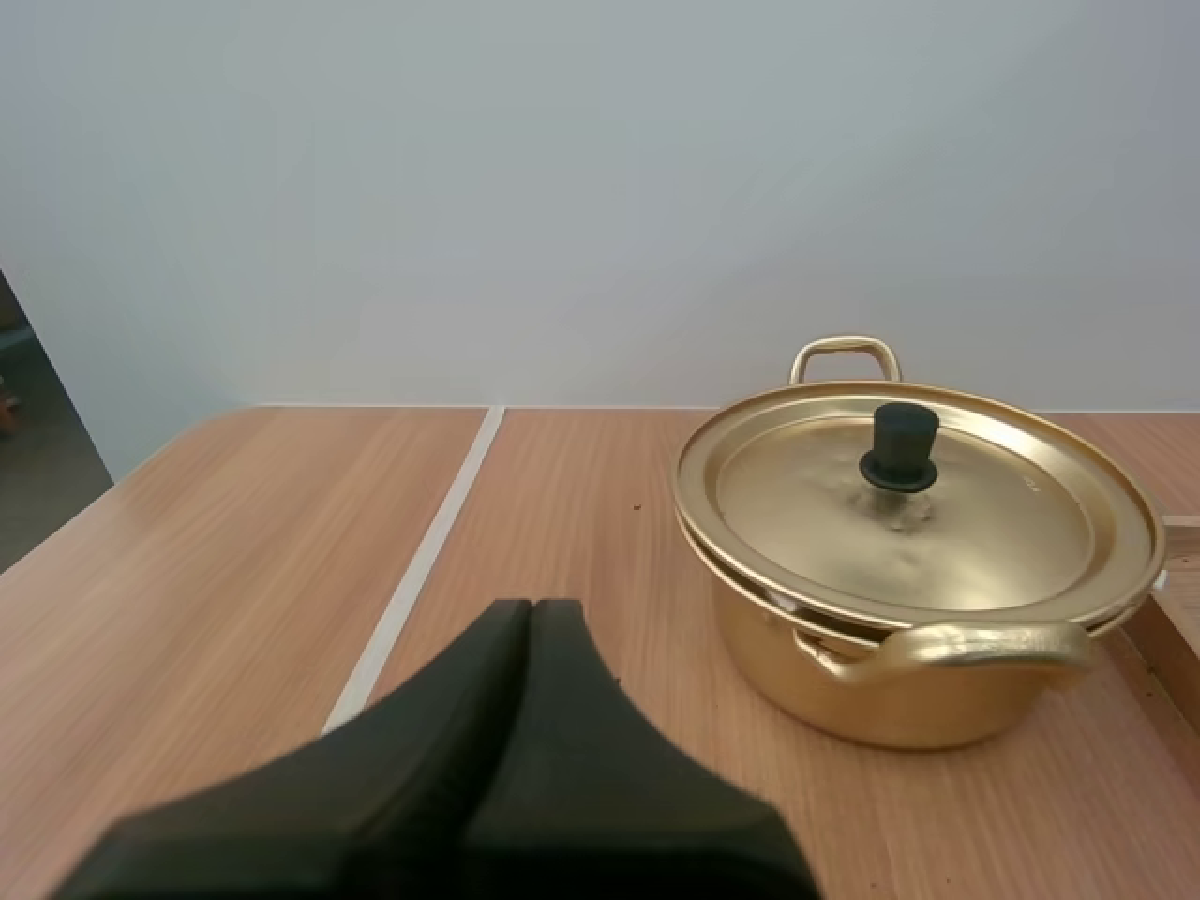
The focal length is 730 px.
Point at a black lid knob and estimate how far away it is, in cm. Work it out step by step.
Location: (897, 464)
Opposite edges: (898, 492), (901, 402)
Span in pixels = sqrt((901 - 898)**2 + (492 - 402)**2) = 90 px
Physical span ~ 3.3 cm
Depth = focal length * physical span / span in pixels = 730 * 3.3 / 90 = 26.8 cm
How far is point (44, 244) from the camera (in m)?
0.48
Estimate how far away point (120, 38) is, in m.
0.41
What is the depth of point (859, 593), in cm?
22.7
